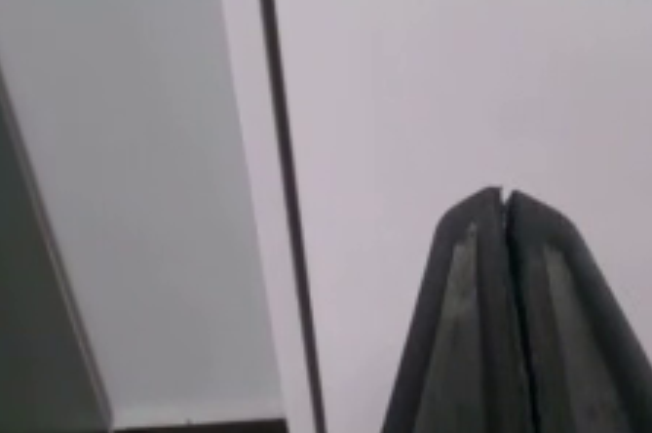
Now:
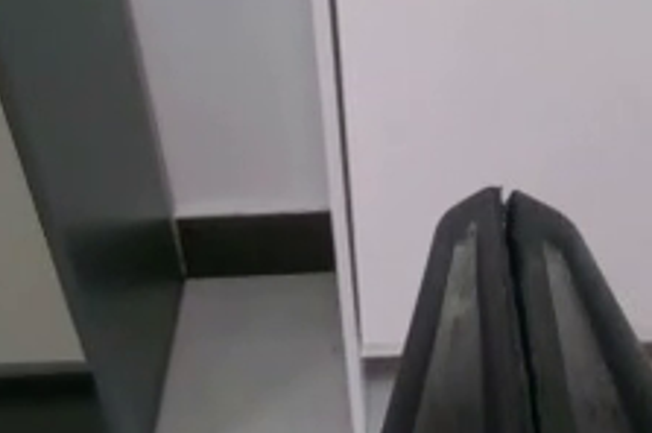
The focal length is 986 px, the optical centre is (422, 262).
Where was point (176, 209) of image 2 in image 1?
[114, 417]
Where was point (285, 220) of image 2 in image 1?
[256, 427]
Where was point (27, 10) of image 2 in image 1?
out of view
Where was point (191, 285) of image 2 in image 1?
out of view
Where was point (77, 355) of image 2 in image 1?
out of view
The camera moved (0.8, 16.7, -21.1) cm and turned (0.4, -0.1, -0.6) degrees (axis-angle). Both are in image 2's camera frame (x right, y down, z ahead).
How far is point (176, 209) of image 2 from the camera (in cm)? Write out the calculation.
Match in image 1: (114, 417)
Lens distortion: small
Corrected for the turn = (114, 417) rotated by (-0.4, 0.1, 0.6) degrees = (114, 421)
Disparity in y = 421 − 209 = 212 px
Pixels from centre = 421 − 262 = 159 px
Depth = (focal length × move down − pixels from centre × move ahead) ÷ disparity = (986 × 16.7 − 159 × (-21.1)) ÷ 212 = (16466.2 − (-3354.9)) ÷ 212 = 19821.1 ÷ 212 = 93.5 cm
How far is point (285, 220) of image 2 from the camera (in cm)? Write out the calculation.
Match in image 1: (256, 427)
Lens distortion: small
Corrected for the turn = (256, 427) rotated by (-0.4, 0.1, 0.6) degrees = (256, 432)
Disparity in y = 432 − 220 = 212 px
Pixels from centre = 432 − 262 = 170 px
Depth = (focal length × move down − pixels from centre × move ahead) ÷ disparity = (986 × 16.7 − 170 × (-21.1)) ÷ 212 = (16466.2 − (-3587)) ÷ 212 = 20053.2 ÷ 212 = 94.6 cm
